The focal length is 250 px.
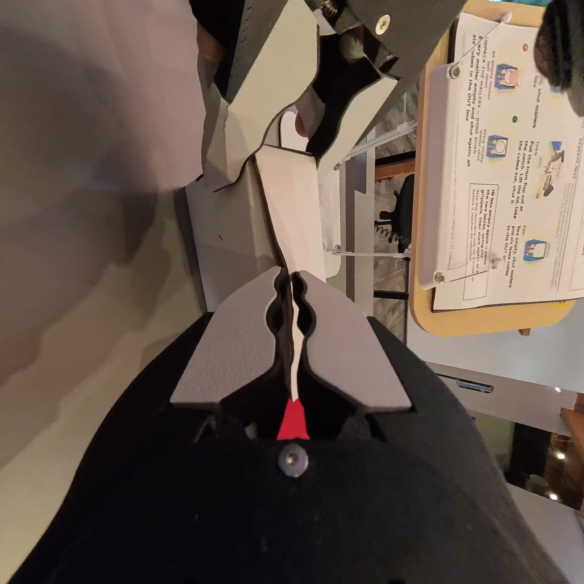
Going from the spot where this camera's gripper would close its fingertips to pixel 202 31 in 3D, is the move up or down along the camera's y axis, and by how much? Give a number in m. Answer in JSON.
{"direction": "up", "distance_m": 0.098}

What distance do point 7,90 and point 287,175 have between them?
0.15 metres

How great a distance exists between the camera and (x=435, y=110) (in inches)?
9.38

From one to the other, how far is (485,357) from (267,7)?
511.7 centimetres

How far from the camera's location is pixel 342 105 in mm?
131

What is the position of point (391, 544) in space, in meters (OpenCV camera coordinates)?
(0.016, 0.041, 0.039)

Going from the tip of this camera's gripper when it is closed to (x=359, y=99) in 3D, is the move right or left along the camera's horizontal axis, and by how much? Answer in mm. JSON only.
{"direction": "right", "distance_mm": 35}

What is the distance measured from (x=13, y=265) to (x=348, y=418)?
0.18 metres

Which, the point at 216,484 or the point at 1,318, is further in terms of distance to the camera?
the point at 1,318

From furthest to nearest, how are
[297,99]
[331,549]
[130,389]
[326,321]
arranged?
[297,99], [326,321], [130,389], [331,549]

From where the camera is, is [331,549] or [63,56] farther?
[63,56]

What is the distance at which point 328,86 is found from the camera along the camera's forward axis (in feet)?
0.46

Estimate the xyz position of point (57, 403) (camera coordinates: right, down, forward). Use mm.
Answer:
(-144, 69, 150)

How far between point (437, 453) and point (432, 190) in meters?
0.26

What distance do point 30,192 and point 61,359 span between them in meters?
0.10

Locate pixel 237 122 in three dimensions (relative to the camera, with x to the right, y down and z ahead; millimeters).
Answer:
(-24, -75, 109)

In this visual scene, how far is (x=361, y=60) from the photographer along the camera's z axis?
0.413 feet

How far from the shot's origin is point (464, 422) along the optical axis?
0.197 feet

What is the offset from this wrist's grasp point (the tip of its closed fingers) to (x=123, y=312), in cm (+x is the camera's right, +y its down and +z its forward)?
(-12.2, 2.5, 3.3)

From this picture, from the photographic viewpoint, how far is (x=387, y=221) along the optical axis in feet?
6.56

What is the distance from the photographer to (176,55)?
0.19 metres

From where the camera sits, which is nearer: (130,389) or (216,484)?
(216,484)

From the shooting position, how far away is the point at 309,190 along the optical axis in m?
0.15

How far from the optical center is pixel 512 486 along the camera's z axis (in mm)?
4944

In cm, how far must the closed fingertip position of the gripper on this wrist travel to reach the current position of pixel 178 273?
11.7

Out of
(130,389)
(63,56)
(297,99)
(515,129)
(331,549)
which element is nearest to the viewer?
(331,549)

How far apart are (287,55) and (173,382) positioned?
4.84 inches
